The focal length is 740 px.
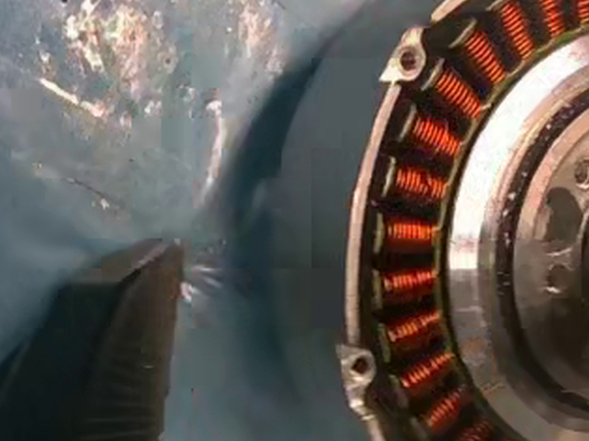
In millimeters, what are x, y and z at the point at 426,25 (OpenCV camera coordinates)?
(16, -23, 87)

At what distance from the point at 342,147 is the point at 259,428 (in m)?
0.05

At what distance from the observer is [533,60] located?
9.7 centimetres

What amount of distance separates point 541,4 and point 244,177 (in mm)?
47

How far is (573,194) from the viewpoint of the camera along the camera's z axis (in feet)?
0.33

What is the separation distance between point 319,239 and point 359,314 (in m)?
0.01

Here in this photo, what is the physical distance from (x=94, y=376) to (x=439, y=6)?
0.188 feet

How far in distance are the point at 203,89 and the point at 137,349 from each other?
0.04 meters

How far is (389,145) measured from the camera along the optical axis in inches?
3.72

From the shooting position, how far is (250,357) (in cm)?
10.9

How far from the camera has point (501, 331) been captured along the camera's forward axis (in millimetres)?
99

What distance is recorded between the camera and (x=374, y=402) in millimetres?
92

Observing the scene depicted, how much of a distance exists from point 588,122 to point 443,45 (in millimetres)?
23

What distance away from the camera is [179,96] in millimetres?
101

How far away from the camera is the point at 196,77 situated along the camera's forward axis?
0.10m

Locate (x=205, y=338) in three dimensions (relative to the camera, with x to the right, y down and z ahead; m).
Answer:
(-0.012, 0.017, 0.106)

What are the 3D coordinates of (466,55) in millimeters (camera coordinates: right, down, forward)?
(22, -21, 94)

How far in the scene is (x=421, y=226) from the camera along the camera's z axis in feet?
0.31
